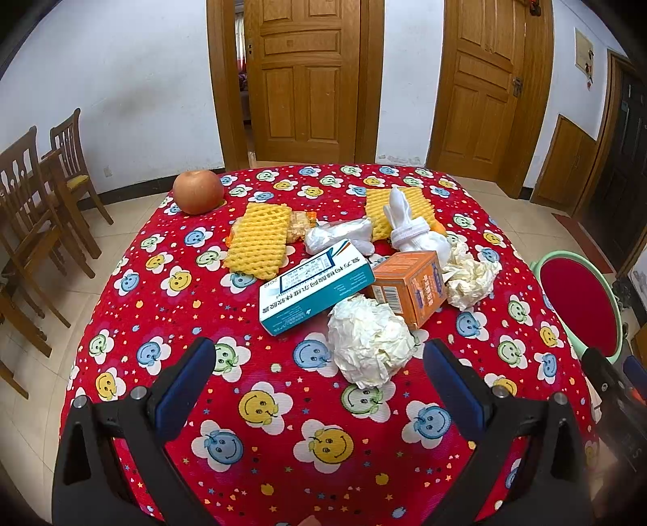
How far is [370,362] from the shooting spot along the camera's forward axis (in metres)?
0.142

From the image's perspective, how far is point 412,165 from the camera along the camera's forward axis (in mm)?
1480

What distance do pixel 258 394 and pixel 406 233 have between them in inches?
7.10

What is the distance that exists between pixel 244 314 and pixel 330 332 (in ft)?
0.279

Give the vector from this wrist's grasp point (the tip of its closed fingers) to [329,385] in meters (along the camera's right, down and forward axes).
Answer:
(0.007, 0.050, 0.035)

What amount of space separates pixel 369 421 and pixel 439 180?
42.1 centimetres

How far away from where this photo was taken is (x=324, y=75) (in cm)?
124.7

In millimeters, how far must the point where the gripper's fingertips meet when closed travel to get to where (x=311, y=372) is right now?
60

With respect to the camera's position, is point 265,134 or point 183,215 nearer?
point 183,215

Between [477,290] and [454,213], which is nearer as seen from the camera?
[477,290]

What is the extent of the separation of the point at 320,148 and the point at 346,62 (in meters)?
0.668

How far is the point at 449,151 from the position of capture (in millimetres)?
1571

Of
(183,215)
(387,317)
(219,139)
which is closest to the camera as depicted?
(387,317)

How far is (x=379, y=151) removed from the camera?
55.91 inches

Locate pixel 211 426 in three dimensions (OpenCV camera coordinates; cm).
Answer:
(-7.8, 11.3, 13.8)

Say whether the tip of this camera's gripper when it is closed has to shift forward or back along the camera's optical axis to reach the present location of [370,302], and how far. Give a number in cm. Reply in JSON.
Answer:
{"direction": "forward", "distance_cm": 3.7}

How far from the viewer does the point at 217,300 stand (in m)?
0.219

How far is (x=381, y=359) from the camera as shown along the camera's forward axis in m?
0.141

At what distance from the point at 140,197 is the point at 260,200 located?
1886mm

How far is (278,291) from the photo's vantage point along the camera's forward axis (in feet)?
0.638

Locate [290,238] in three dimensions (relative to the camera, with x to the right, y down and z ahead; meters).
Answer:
(-0.033, -0.033, 0.269)

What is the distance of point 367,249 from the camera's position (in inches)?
9.92

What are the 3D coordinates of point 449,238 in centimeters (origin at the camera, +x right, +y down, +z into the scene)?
(16.3, -3.8, 28.4)

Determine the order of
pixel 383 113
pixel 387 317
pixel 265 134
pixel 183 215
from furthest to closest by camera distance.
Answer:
pixel 265 134 → pixel 383 113 → pixel 183 215 → pixel 387 317

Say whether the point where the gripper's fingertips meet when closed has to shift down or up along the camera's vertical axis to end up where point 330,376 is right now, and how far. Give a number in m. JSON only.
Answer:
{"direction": "down", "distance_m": 0.045}

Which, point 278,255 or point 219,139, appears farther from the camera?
point 219,139

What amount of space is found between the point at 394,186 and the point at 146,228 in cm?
39.7
